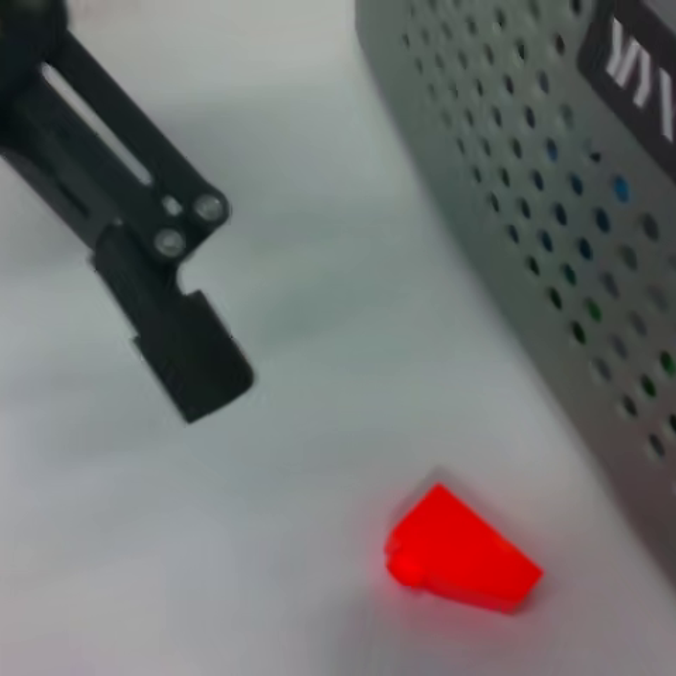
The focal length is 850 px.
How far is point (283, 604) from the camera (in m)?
0.205
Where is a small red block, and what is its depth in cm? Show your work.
Pixel: (464, 556)
Opposite edges: (403, 518), (513, 612)
Size in pixels = √((513 − 403)² + (612 − 518)²) = 145 px
True size ≈ 3.3 cm
Depth = focal length × true size / size in pixels = 850 × 3.3 / 145 = 19.3 cm
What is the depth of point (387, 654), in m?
0.199
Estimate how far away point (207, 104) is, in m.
0.282
